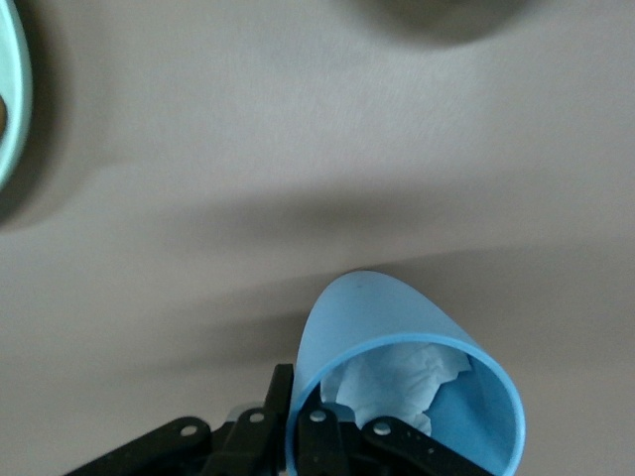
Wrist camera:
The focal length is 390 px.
**Question:** Which object, the point at (547, 429) or the point at (546, 149), has more distance to the camera?
**Answer:** the point at (547, 429)

**Question:** Which object, the point at (538, 205) or the point at (364, 446), has more distance to the camera?
**Answer:** the point at (538, 205)

**Question:** Which object, the point at (69, 231) or the point at (510, 445), has more distance to the camera?
**Answer:** the point at (69, 231)

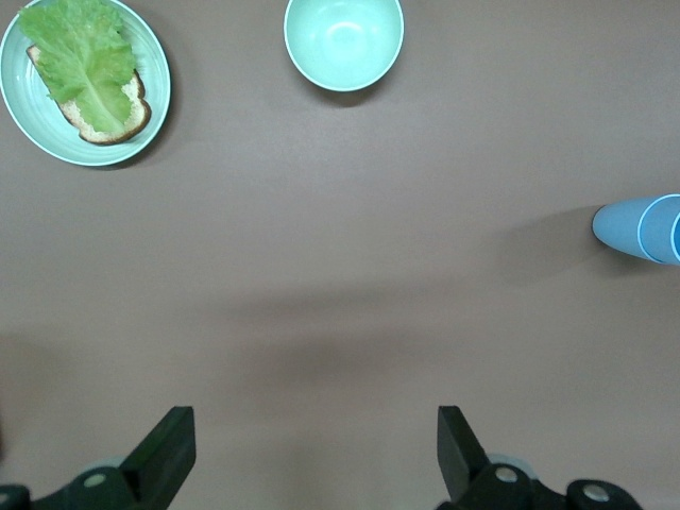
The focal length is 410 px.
**Question:** Which object, the point at (632, 323) or the point at (508, 472), has more distance to the camera?
**Answer:** the point at (632, 323)

